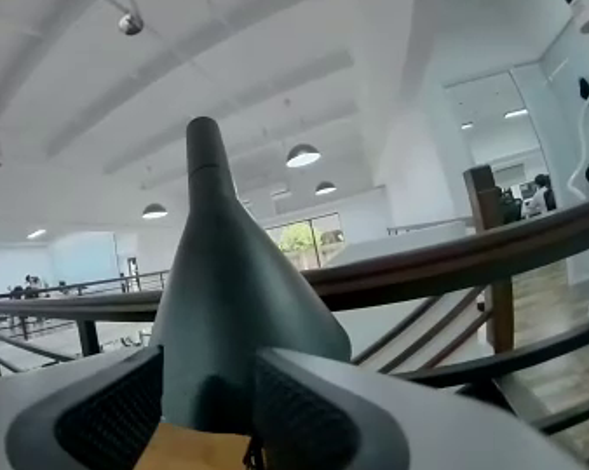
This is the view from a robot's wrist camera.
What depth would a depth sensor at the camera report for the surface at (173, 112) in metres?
~4.05 m
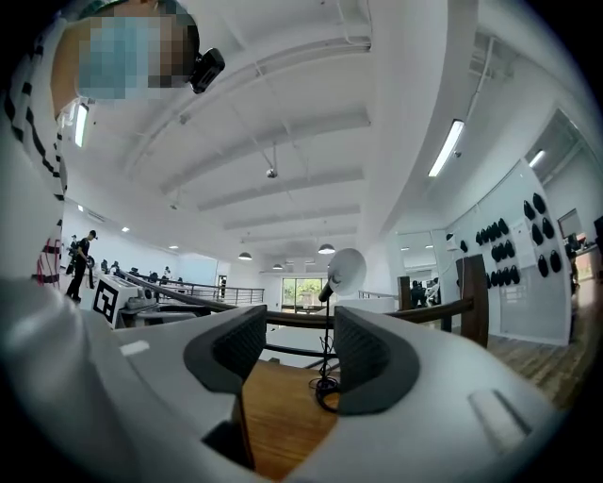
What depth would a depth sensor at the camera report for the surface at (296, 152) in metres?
~2.73 m
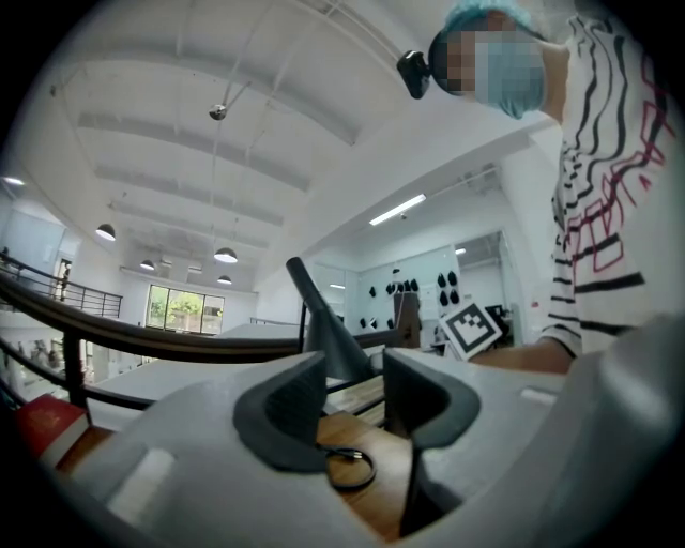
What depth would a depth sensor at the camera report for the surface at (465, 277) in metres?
~4.00 m
